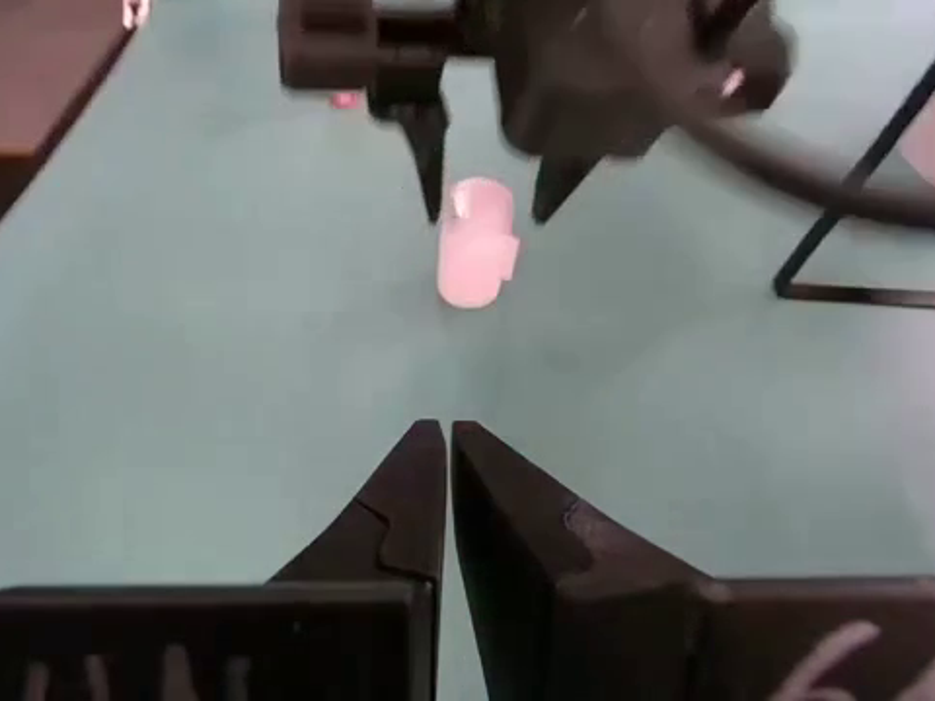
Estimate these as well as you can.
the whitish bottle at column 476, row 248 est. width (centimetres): 3.7
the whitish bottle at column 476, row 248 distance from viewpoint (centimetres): 29.0
